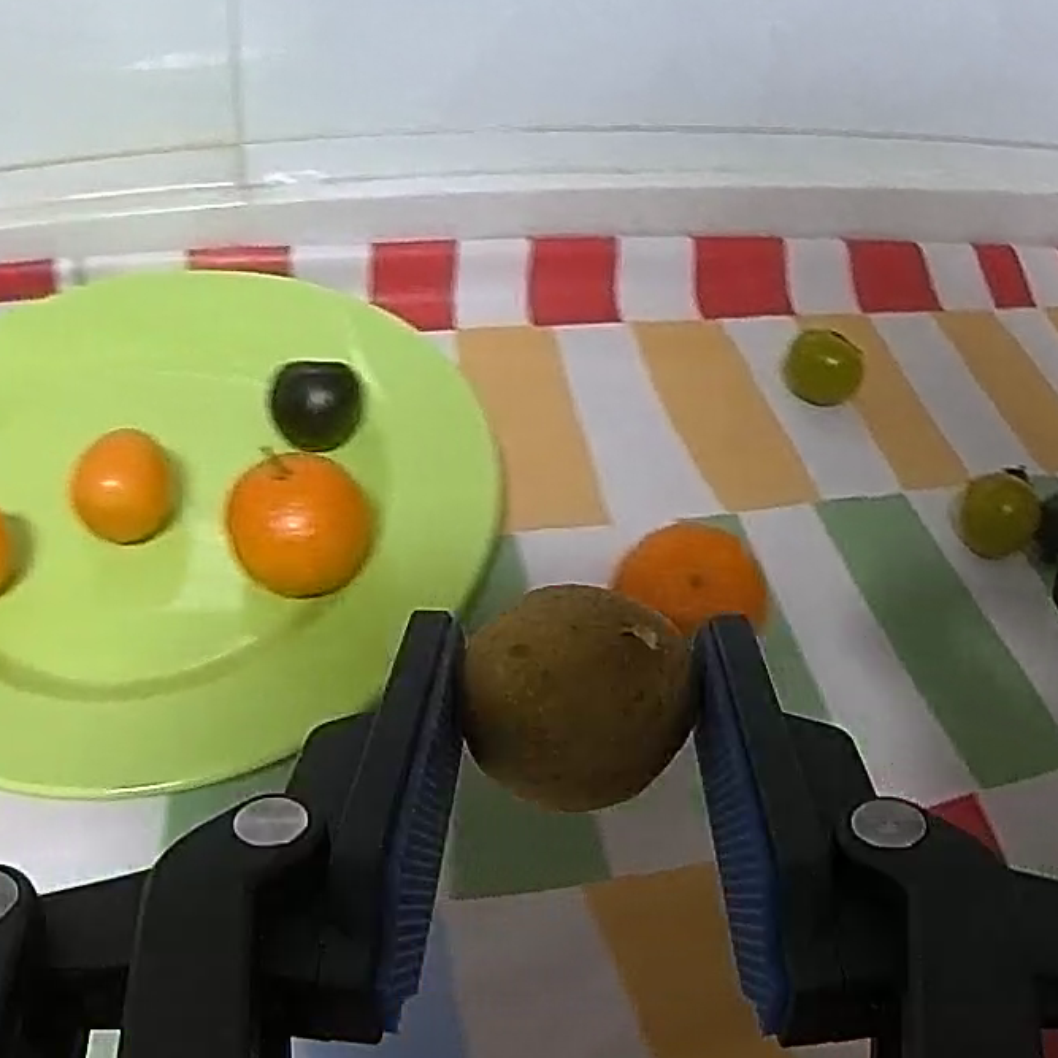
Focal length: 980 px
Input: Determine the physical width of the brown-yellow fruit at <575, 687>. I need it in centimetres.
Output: 2.6
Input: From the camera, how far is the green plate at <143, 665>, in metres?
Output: 0.232
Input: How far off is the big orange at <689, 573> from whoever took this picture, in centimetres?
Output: 24.2
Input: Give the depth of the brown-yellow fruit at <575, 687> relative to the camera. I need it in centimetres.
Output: 10.2
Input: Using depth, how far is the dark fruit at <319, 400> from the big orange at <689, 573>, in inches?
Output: 5.0
